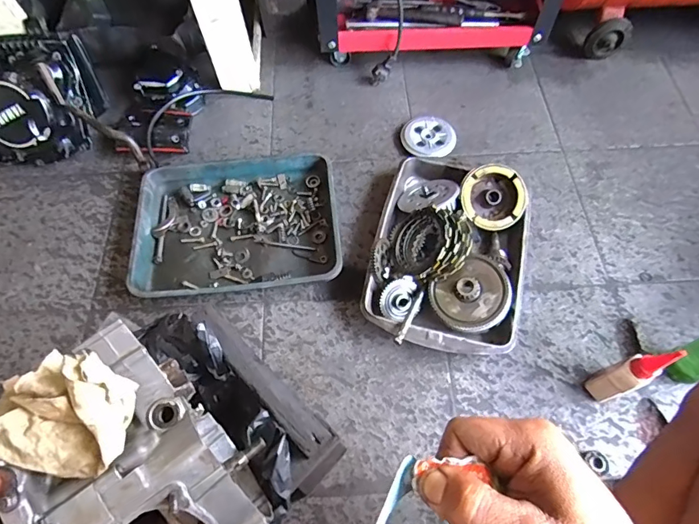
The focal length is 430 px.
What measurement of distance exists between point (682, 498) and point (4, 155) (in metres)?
1.115

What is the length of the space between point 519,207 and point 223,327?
53.6 cm

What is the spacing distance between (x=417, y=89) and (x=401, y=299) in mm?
523

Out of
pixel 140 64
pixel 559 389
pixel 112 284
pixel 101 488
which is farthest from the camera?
pixel 140 64

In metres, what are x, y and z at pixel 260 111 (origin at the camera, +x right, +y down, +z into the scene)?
(-0.193, -0.326, 0.941)

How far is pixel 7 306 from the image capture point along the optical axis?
0.739 meters

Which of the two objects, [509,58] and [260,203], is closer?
[260,203]

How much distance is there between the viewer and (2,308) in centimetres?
73.7

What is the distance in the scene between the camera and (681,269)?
747mm

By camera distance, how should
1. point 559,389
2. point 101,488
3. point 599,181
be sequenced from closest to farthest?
point 101,488, point 559,389, point 599,181

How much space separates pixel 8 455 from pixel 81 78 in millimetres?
733

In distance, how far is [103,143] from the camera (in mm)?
886

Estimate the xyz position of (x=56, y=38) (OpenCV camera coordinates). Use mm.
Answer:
(-541, -413, 801)

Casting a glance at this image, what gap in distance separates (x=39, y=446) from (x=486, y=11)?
41.96 inches

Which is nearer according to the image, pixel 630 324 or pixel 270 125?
pixel 630 324

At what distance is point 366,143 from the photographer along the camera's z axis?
0.893 metres

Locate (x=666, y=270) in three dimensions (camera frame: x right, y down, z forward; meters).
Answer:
(0.547, 0.014, 0.749)

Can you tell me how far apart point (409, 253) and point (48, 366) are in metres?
0.519

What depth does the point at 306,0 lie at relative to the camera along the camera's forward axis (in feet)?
3.209

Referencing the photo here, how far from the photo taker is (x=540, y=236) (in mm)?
784

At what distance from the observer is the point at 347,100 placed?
95.2 cm

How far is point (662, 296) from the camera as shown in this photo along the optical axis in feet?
2.381

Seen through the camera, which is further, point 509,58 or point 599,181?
point 509,58
